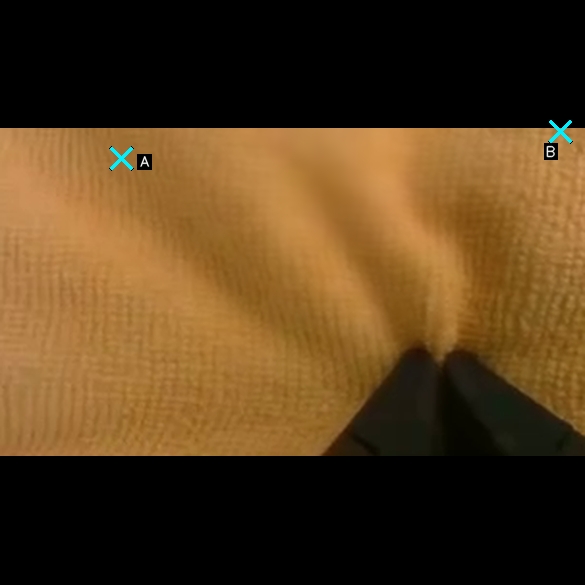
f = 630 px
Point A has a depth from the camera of 117 mm.
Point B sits 97 mm from the camera.
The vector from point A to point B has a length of 77 mm.
